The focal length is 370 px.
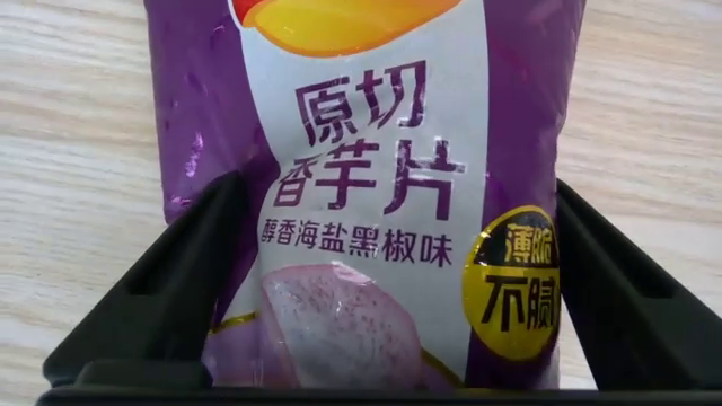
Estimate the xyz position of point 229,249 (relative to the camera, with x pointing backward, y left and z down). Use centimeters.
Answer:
(-10.1, 3.5, 1.4)

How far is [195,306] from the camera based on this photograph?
0.08 m

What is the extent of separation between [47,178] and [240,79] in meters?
0.12

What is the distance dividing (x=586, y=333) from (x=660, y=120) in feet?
0.40

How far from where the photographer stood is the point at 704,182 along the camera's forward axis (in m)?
0.16

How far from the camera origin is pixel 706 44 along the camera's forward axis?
0.16 metres

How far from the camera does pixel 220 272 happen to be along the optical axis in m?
0.10

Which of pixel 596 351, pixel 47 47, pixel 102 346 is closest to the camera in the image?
pixel 102 346

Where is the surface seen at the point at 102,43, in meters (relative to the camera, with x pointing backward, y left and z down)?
(-0.152, 0.107, -0.066)

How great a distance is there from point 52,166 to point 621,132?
0.24 meters

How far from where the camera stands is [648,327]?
2.76 inches

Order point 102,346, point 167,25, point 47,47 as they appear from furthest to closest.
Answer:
point 47,47 → point 167,25 → point 102,346

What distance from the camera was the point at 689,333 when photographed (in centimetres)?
6.8

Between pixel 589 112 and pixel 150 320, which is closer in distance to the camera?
pixel 150 320

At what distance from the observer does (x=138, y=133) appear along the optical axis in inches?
6.07

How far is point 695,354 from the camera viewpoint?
65 mm

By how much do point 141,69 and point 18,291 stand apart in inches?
4.22

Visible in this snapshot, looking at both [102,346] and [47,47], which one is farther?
[47,47]

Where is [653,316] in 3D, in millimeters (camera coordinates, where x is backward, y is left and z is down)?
(-72, -58, 23)

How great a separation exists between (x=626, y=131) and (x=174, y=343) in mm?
186

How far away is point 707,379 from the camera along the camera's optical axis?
61mm

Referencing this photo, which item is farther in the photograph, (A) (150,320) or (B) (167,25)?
(B) (167,25)

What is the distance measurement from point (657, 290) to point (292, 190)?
3.36 inches
